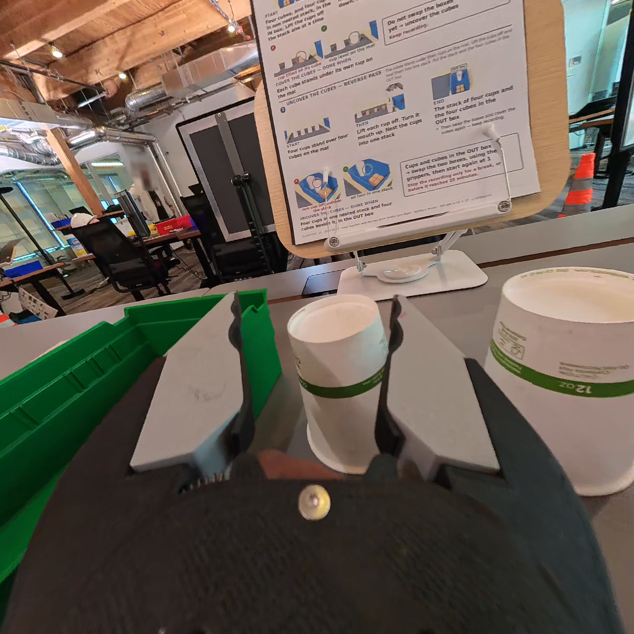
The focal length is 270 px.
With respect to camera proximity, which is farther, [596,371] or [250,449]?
[250,449]

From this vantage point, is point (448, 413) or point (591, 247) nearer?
point (448, 413)

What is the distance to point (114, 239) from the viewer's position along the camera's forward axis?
228.3cm

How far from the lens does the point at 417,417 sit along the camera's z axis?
70 mm

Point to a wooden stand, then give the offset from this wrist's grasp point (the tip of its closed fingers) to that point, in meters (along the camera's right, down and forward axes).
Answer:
(549, 112), offset (0.251, -0.205, 0.133)

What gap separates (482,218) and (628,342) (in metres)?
0.229

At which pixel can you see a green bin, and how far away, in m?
(103, 377), 0.302 m

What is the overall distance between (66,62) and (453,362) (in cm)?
678.7

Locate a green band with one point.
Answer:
(341,390)

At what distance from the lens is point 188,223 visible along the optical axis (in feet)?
8.691

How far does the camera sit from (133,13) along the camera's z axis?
3615 mm

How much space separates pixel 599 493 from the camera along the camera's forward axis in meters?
0.149

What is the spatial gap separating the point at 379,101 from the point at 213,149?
550 mm

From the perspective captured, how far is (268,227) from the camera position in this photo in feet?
2.593

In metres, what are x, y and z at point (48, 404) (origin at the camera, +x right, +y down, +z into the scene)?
(-0.259, 0.084, 0.257)

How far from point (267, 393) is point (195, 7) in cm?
580.7

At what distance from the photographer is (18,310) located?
11.197 feet

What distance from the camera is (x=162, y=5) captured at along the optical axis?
143.47 inches

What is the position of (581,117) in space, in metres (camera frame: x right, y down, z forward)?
(3.015, -2.270, 3.030)

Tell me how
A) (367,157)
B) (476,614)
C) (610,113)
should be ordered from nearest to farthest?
(476,614) → (367,157) → (610,113)
